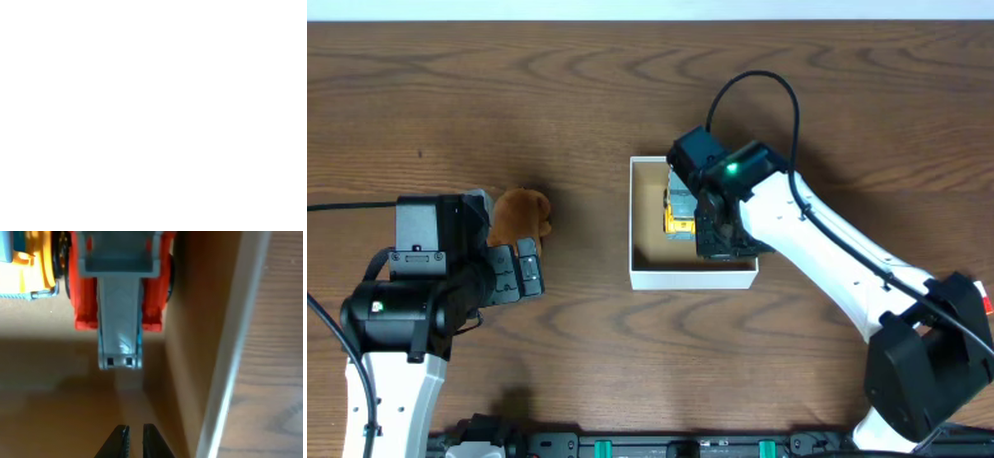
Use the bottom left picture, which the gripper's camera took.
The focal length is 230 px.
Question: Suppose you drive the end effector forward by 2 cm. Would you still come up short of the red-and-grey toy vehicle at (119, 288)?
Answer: yes

